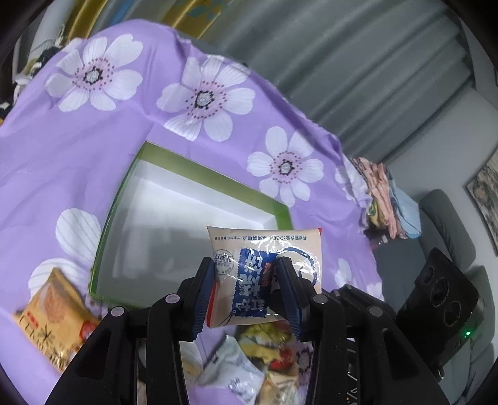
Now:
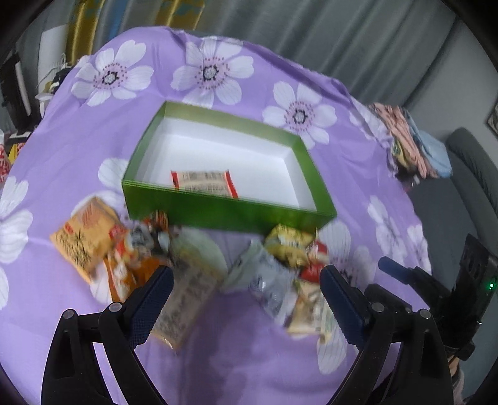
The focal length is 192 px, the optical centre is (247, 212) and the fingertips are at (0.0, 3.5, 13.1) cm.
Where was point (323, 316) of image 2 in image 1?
[288, 397]
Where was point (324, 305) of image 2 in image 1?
[290, 390]
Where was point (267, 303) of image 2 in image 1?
[242, 396]
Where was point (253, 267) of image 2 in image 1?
[231, 369]
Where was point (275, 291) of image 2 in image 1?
[249, 387]
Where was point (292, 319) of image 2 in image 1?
[259, 399]
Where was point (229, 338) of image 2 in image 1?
out of view
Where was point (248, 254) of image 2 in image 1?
[225, 352]
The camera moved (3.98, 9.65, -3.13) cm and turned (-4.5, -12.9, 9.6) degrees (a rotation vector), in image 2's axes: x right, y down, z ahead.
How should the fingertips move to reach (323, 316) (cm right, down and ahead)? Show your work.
In image 1: (288, 397)
Lens distortion: too large to triangulate
Depth by eye ~ 19.1 cm
Right of the camera ~ 9.1 cm
Down from the camera ~ 12.2 cm
From the fingertips = (right, down, depth) - fingertips = (9.1, 12.2, 19.1) - (0.0, 3.5, 13.1) = (9.1, 8.7, 6.0) cm
Would the fingertips close on that exact spot? no
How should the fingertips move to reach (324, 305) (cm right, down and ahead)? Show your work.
In image 1: (290, 390)
Lens distortion: too large to triangulate
Depth by eye ~ 19.5 cm
Right of the camera ~ 9.1 cm
Down from the camera ~ 10.9 cm
From the fingertips = (right, down, depth) - fingertips = (9.1, 10.9, 19.5) - (0.0, 3.5, 13.1) = (9.1, 7.4, 6.4) cm
Would the fingertips close on that exact spot? no
